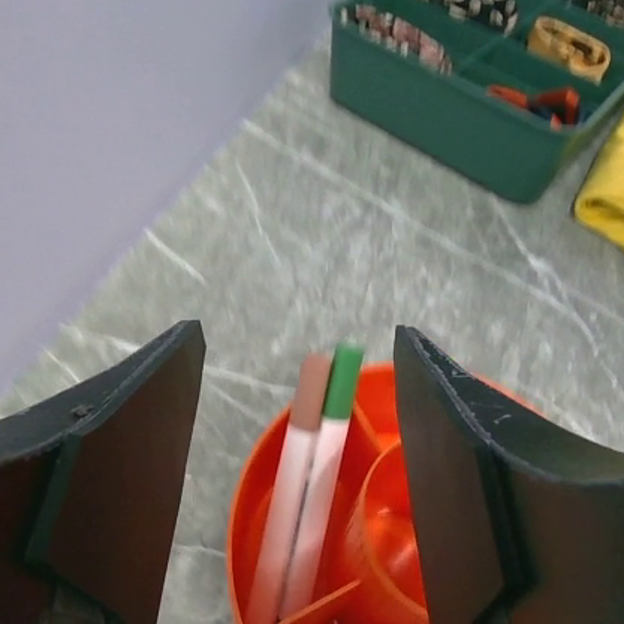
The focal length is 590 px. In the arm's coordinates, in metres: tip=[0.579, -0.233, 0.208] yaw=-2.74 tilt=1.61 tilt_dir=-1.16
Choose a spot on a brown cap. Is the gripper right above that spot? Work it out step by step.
Brown cap: pixel (314, 370)
Where the gripper would land: (286, 489)
Error right in the image: about 0.008 m
Error up in the image: about 0.040 m
Image right, in the arm's axes = (cos(yaw), sin(yaw)) = (cos(-2.74), sin(-2.74)) = (-0.920, -0.391)
Image up, in the arm's axes = (-sin(yaw), cos(yaw)) = (0.391, -0.920)
Move = error right * image right + error up * image up = 0.008 * (-0.920, -0.391) + 0.040 * (0.391, -0.920) = (0.008, -0.040) m
New position = tip + move = (0.579, -0.233) + (0.008, -0.040) = (0.587, -0.273) m
Distance to move = sqrt(0.008^2 + (-0.040)^2) = 0.041 m
Lined up (within 0.02 m)? 0.041 >= 0.02, so no
